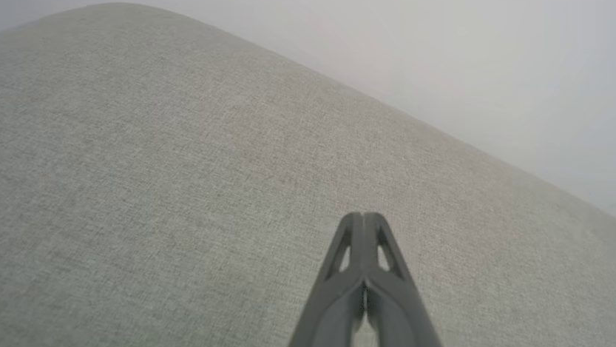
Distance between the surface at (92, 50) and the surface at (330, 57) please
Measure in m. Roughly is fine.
0.37

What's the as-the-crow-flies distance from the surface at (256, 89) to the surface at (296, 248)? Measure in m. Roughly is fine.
0.17

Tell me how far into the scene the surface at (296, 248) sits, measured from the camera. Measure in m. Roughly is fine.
0.22

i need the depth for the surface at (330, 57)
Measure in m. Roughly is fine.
0.61

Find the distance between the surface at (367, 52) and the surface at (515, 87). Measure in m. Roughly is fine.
0.26

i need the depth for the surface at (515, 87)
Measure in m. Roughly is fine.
0.57

